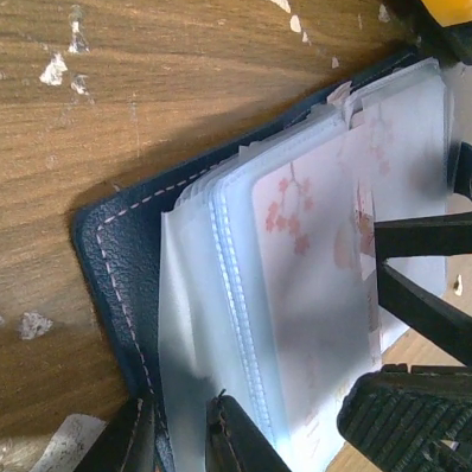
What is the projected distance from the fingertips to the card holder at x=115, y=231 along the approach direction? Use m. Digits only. 0.007
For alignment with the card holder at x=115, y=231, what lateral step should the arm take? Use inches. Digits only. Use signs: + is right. -0.5
